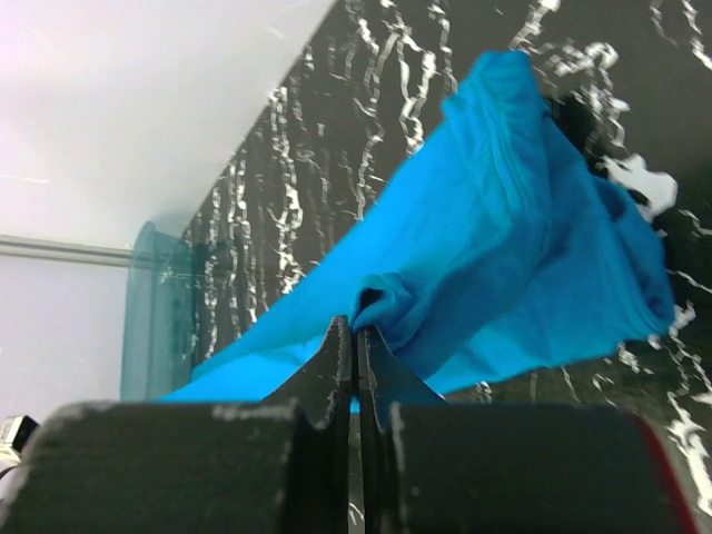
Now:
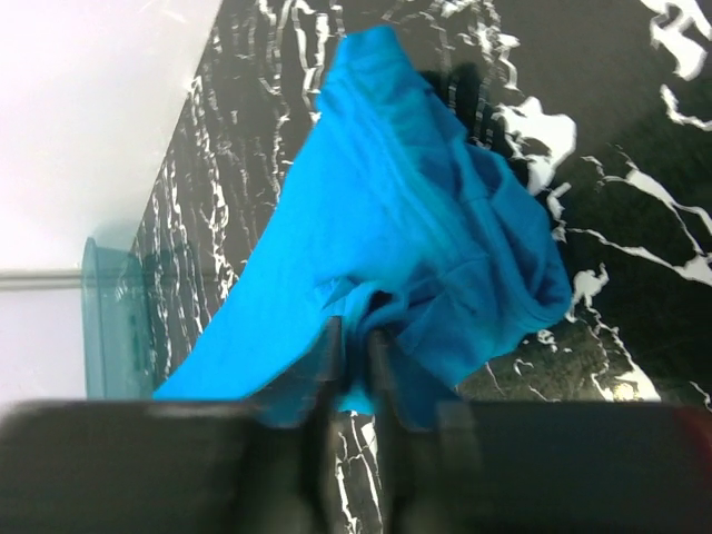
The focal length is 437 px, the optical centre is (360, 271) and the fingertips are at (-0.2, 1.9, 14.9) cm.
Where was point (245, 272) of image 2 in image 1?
[313, 271]
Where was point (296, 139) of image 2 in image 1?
[389, 159]
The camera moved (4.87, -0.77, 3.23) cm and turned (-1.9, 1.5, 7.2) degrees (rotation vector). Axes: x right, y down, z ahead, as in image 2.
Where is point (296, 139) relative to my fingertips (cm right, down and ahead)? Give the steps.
Same point in image 1: (389, 159)
Lens distortion: small
Without the rotation = (389, 159) rotated by (1.9, -1.5, -7.2) degrees = (362, 142)
Parallax in x = 362 - 296 = 66 px
Pixels from centre = 362 - 360 = 2 px
Depth = (focal length × move right - pixels from centre × move ahead) / parallax = (437 × 4.87 - 2 × 3.23) / 66 = (2128.19 - 6.46) / 66 = 2121.73 / 66 = 32.1 cm
Right of the camera = (x - centre x) × depth / focal length = (296 - 360) × 32.1 / 437 = -4.7 cm
Down from the camera = (y - centre y) × depth / focal length = (139 - 271) × 32.1 / 437 = -9.7 cm
Offset = (right, down, depth) - fingertips = (-4.7, -9.7, 32.1) - (-0.2, 1.9, 14.9) = (-4.5, -11.6, 17.2) cm
Between the fingers? no
